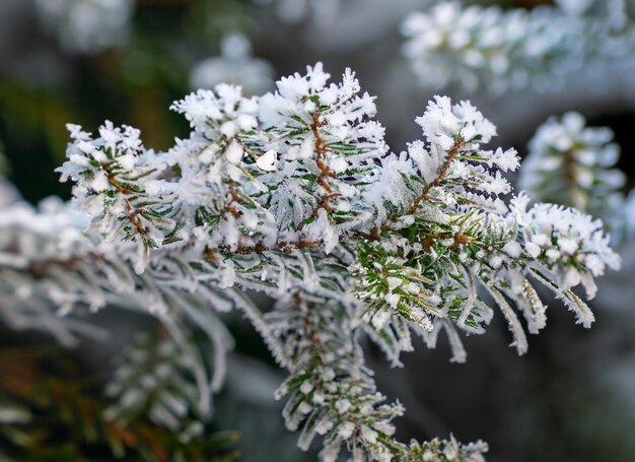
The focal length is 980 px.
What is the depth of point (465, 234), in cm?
30.9
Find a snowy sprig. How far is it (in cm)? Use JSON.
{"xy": [122, 188], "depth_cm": 30.2}
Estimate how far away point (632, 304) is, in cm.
47.9
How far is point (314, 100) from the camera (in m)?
0.29
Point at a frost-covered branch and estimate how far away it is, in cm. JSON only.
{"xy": [576, 169], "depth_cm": 47.2}
